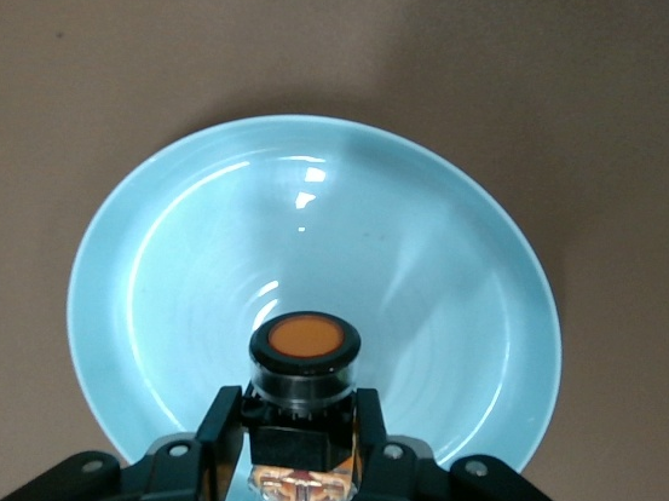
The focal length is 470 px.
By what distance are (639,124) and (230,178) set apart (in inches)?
5.41

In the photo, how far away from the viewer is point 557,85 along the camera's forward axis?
15.3cm

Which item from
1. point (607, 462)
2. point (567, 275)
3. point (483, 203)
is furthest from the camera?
point (607, 462)

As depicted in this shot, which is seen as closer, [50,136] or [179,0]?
[179,0]

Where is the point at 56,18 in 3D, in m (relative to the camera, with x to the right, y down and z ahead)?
(-0.098, -0.082, 0.163)

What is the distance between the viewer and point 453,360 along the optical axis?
0.181m

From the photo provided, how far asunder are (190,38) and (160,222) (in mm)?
65

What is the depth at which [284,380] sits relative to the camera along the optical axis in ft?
0.427

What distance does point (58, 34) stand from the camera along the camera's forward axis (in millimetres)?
165

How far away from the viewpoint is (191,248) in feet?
0.579

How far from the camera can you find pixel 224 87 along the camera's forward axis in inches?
6.48

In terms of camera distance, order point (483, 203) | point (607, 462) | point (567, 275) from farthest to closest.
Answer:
point (607, 462), point (567, 275), point (483, 203)

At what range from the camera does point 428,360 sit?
7.16 inches

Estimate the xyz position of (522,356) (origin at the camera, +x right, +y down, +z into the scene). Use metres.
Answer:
(0.069, 0.039, 0.173)

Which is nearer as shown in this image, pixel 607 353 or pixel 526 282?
pixel 526 282

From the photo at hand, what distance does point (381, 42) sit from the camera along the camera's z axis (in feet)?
0.507

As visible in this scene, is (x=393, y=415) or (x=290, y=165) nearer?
(x=290, y=165)

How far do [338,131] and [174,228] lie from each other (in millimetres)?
72

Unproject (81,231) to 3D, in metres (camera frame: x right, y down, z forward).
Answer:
(-0.103, -0.008, 0.189)

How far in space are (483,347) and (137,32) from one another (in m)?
0.169

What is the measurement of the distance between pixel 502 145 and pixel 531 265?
1.65 inches

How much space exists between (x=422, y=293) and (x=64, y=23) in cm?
16.0

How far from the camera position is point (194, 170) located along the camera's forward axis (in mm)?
161
